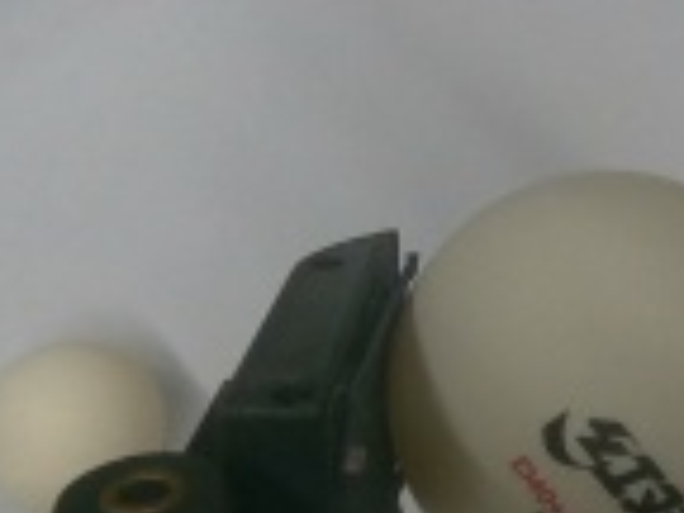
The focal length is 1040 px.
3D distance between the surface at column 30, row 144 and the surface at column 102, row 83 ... 1.0 inches.
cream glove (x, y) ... Not found.
